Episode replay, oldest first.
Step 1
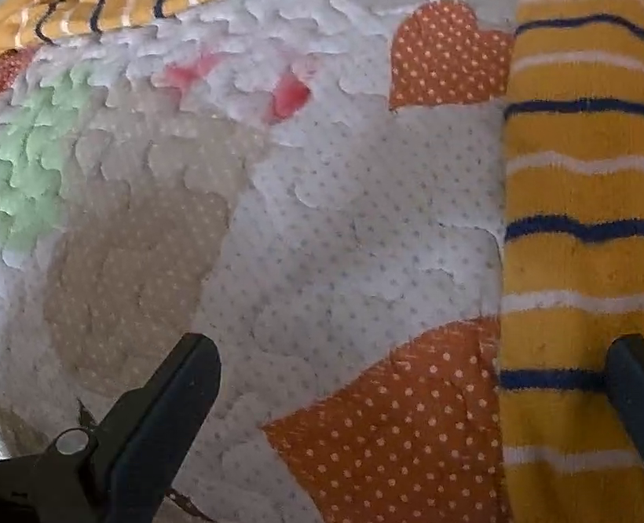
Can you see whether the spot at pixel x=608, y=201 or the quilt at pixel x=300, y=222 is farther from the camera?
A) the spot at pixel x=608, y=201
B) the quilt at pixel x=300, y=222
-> B
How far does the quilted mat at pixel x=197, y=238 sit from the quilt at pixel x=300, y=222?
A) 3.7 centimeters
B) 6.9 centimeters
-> A
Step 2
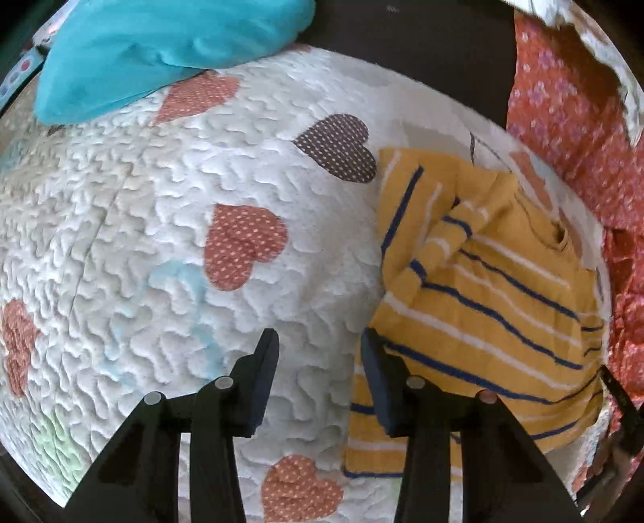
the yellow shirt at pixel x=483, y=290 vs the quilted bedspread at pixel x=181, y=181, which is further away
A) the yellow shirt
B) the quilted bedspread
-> B
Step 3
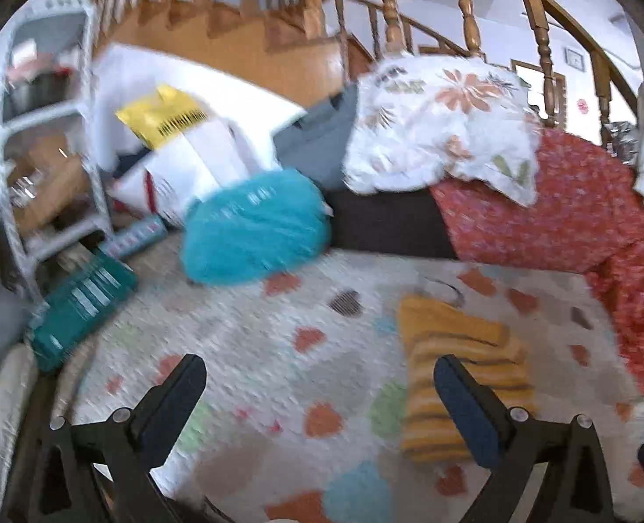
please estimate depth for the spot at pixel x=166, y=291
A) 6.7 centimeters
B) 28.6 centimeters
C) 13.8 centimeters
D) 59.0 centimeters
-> D
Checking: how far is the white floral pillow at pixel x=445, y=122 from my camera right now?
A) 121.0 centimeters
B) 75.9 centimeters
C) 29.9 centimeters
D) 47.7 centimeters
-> D
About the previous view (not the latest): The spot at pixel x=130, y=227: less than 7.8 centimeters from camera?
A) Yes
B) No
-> B
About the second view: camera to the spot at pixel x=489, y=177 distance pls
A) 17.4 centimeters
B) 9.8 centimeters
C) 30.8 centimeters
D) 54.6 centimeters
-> A
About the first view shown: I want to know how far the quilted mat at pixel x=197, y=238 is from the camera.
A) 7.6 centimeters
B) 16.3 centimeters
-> B
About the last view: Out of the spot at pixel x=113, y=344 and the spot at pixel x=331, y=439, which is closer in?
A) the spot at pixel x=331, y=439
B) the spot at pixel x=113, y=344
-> A
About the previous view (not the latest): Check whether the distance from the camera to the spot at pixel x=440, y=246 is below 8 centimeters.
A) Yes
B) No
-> B
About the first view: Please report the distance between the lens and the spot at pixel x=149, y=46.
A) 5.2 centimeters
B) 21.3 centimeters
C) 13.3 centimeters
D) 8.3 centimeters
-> B
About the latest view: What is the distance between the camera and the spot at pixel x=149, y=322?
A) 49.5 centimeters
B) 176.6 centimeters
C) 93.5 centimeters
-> A
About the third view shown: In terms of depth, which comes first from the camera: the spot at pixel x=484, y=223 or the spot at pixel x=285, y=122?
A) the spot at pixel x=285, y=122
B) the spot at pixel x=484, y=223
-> B
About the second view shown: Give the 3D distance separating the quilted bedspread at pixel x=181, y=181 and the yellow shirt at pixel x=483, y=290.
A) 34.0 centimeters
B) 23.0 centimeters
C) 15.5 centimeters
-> B
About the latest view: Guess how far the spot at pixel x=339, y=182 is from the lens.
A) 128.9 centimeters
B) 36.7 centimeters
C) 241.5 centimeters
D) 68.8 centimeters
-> D
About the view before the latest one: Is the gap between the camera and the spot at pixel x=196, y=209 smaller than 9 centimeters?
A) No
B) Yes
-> A
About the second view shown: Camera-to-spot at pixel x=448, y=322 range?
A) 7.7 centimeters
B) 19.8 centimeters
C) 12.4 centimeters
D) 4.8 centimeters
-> C
